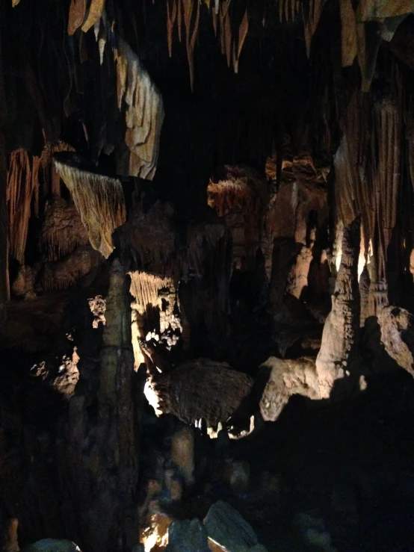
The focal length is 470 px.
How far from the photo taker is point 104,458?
15.5 ft

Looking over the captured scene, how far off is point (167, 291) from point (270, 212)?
3.53 metres

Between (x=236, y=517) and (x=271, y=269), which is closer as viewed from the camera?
(x=236, y=517)

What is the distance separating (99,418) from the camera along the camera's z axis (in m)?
4.79

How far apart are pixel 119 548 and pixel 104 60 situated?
4791 millimetres

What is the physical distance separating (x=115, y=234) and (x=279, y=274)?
394cm

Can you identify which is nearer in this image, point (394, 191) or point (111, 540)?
point (111, 540)

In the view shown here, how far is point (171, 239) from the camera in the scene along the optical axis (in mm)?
9172

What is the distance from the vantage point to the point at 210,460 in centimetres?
515

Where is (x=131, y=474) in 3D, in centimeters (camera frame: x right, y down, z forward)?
(-76, 198, 464)

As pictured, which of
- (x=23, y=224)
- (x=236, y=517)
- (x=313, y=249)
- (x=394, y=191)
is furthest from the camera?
(x=313, y=249)

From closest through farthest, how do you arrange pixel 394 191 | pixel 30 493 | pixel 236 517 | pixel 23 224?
pixel 236 517, pixel 30 493, pixel 394 191, pixel 23 224

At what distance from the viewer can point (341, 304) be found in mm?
6410

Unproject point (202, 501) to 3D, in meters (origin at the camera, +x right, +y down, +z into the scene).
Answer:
(-0.04, 2.26, 4.67)

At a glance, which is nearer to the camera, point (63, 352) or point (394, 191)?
point (394, 191)

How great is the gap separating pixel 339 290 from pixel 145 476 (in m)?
3.51

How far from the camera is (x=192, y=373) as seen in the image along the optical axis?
28.2ft

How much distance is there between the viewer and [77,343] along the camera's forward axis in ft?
29.5

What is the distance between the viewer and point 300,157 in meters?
10.2

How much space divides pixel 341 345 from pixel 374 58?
369 cm

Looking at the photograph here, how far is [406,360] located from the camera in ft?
20.3

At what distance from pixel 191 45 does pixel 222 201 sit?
7.79 metres

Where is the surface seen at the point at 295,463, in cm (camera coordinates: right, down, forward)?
(100, 211, 525)
